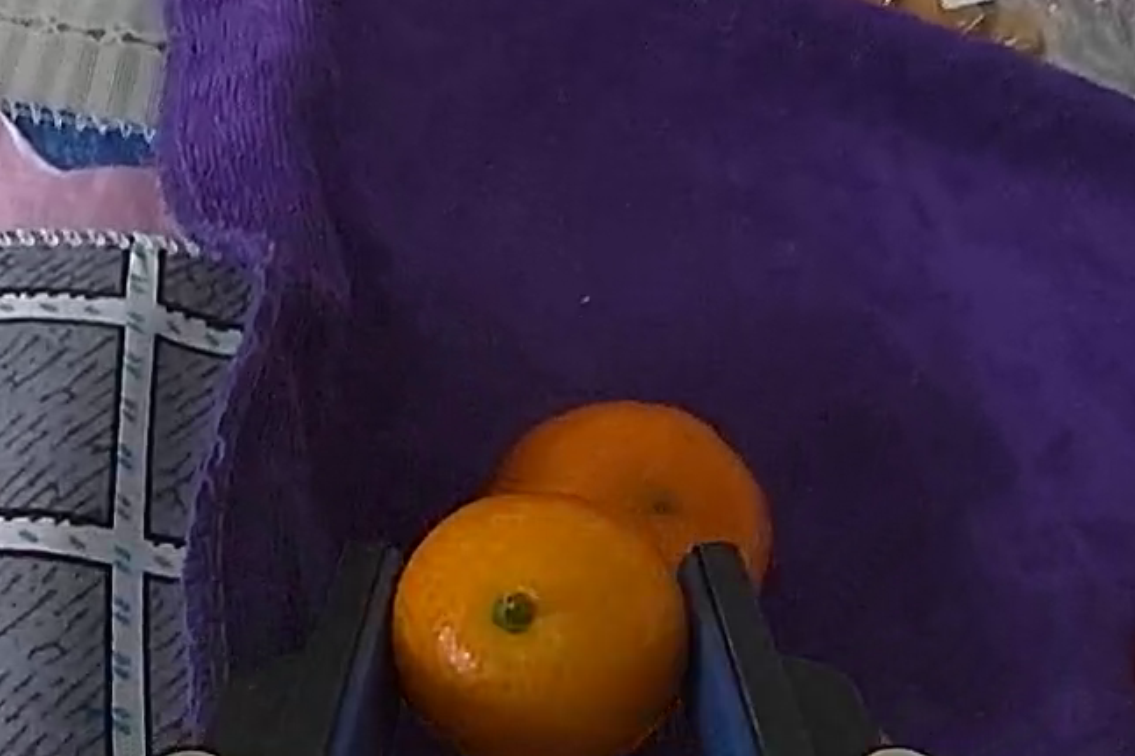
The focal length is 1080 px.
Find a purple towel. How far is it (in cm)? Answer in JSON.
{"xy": [1009, 327], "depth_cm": 24.3}
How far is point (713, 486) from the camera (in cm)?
14.6
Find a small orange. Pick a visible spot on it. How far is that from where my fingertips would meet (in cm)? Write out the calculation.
Where the fingertips would meet: pixel (535, 582), depth ≈ 13.1 cm
Small orange: pixel (658, 470), depth ≈ 14.4 cm
Ahead = object depth − fingertip depth = 14.4 − 13.1 = 1.3 cm
Right of the fingertips ≈ 1.7 cm
Down from the fingertips ≈ -1.2 cm
Total distance = √(ahead² + right² + down²) = √(1.3² + 1.7² + (-1.2)²) = 2.5 cm
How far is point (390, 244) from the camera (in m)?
0.18
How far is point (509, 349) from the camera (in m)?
0.18
